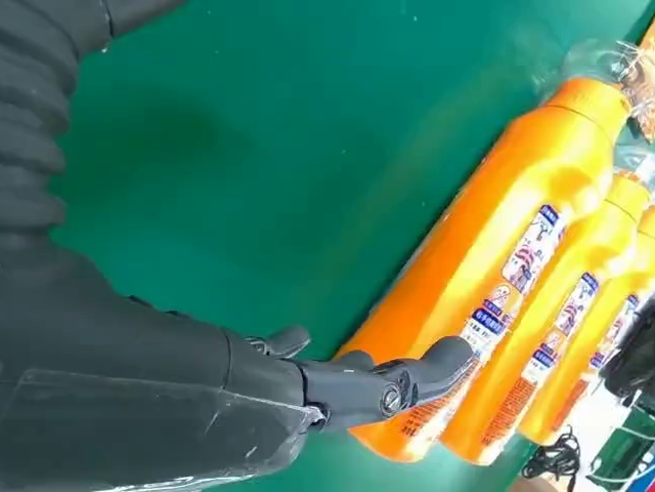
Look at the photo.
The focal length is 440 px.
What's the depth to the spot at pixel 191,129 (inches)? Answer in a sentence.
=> The camera is separated from the spot at pixel 191,129 by 7.2 in.
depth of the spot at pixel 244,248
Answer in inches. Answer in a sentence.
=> The camera is separated from the spot at pixel 244,248 by 8.7 in.
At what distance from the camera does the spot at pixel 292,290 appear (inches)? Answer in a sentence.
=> The depth at the spot at pixel 292,290 is 9.8 in.
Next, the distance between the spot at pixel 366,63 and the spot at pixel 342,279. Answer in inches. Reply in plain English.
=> Straight-line distance, the spot at pixel 366,63 to the spot at pixel 342,279: 4.8 in.
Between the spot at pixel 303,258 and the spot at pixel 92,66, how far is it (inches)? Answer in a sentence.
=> The vector from the spot at pixel 92,66 to the spot at pixel 303,258 has a length of 5.1 in.
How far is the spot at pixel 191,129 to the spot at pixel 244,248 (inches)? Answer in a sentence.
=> distance from the spot at pixel 191,129 to the spot at pixel 244,248 is roughly 2.5 in
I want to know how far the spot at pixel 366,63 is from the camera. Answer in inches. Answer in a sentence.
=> The spot at pixel 366,63 has a depth from the camera of 8.3 in.
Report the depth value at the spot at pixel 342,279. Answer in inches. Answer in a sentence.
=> The estimated depth of the spot at pixel 342,279 from the camera is 10.6 in.
